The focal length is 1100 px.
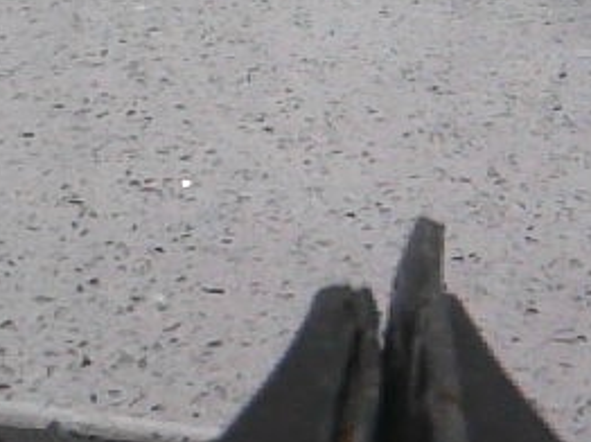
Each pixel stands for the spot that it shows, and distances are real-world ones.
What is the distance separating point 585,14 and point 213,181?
0.149 metres

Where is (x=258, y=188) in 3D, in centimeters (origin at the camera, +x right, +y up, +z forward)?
(-0.8, 0.7, 24.4)

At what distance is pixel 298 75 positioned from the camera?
28.7 cm

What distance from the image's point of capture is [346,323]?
11.2 centimetres

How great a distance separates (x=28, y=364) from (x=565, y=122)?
148 mm

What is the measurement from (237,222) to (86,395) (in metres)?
0.055

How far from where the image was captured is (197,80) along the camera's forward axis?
0.919 ft

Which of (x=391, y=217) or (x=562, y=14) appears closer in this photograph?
(x=391, y=217)

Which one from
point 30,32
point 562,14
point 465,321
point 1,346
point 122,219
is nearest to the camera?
point 465,321

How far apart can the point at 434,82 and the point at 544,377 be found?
10.9 cm

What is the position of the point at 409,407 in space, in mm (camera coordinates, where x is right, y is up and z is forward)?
(11, -17, 103)

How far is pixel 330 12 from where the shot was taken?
0.318 m

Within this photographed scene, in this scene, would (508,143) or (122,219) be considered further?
(508,143)

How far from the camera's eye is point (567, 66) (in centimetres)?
30.4

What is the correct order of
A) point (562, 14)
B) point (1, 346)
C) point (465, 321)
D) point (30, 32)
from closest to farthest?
point (465, 321) → point (1, 346) → point (30, 32) → point (562, 14)

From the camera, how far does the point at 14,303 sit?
0.686 ft

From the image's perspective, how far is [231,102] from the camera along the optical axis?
272mm

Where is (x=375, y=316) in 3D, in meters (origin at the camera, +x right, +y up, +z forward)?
(0.009, -0.010, 0.119)

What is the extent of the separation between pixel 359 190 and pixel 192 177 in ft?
0.121

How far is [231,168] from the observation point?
249 mm

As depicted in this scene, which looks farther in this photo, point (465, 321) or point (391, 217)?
point (391, 217)

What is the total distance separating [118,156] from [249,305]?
0.056 meters

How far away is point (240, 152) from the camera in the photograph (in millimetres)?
255
